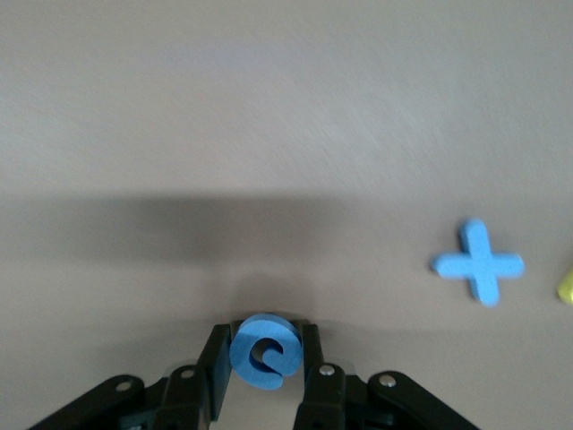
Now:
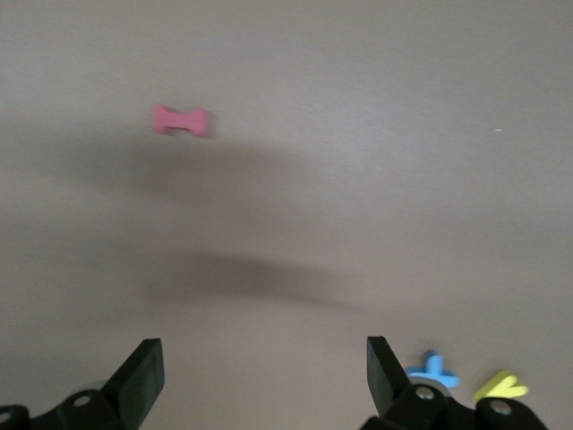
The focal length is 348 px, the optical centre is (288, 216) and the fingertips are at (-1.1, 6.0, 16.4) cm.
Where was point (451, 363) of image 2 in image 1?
[503, 238]
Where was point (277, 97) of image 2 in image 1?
out of view
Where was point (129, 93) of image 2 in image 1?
out of view
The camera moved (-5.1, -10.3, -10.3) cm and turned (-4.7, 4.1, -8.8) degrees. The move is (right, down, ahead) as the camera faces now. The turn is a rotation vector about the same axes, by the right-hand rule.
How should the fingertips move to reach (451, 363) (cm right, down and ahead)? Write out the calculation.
In image 1: (503, 238)
Lens distortion: small
Corrected for the turn = (503, 238) rotated by (4.7, -4.1, 8.8) degrees = (466, 239)
Disparity in y = 239 − 363 = -124 px
Pixels from centre = 239 − 216 = 23 px
Depth = (focal length × move down − pixels from centre × move ahead) / disparity = (348 × (-10.3) − 23 × (-10.3)) / (-124) = (-3584.4 − (-236.9)) / (-124) = -3347.5 / (-124) = 27.0 cm
Right of the camera ≈ 12.7 cm
Down from the camera ≈ 11.5 cm
From the fingertips = (right, down, depth) − fingertips = (12.7, 11.5, 27.0) − (-1.1, 6.0, 16.4) = (13.8, 5.5, 10.6) cm
If I closed now, would that point be between the fingertips? no
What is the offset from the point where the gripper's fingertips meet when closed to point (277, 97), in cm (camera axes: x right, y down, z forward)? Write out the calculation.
In image 1: out of view, so can't triangulate
Estimated depth ≈ 22.0 cm
Right of the camera = (x − centre x) × depth / focal length = (277 − 288) × 22.0 / 348 = -0.7 cm
Down from the camera = (y − centre y) × depth / focal length = (97 − 216) × 22.0 / 348 = -7.5 cm
From the fingertips = (right, down, depth) − fingertips = (-0.7, -7.5, 22.0) − (-1.1, 6.0, 16.4) = (0.4, -13.5, 5.6) cm
If I closed now, would that point be between the fingertips? no
